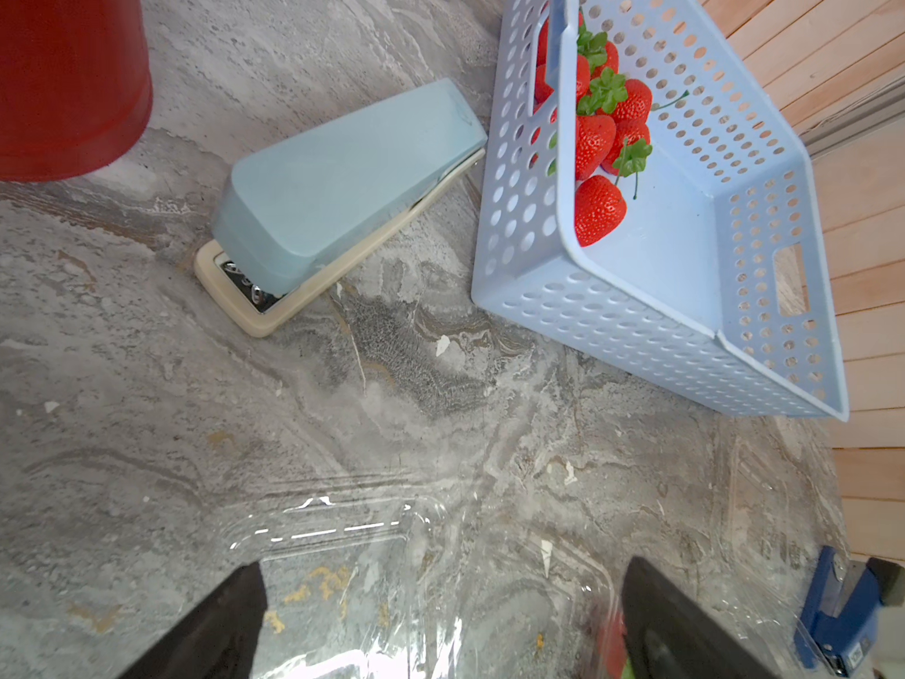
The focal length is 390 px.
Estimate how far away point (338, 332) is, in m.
0.186
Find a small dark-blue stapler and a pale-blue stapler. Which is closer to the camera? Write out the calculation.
Small dark-blue stapler: at (853, 620), depth ~ 36.7 cm
Pale-blue stapler: at (346, 180), depth ~ 13.2 cm
Compare the depths: 13.2 < 36.7
Closer: pale-blue stapler
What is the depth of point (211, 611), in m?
0.076
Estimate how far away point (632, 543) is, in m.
0.271
